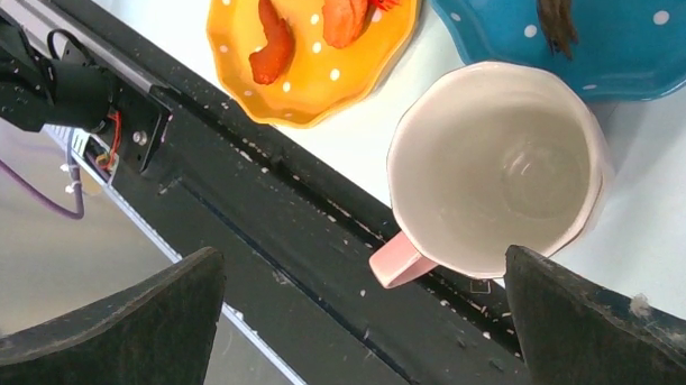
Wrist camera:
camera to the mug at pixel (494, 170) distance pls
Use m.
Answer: Measured from the camera, the mug at pixel (494, 170) is 0.266 m away.
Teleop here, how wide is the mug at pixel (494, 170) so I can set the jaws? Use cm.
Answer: Side to side, the width of the mug at pixel (494, 170) is about 8.2 cm.
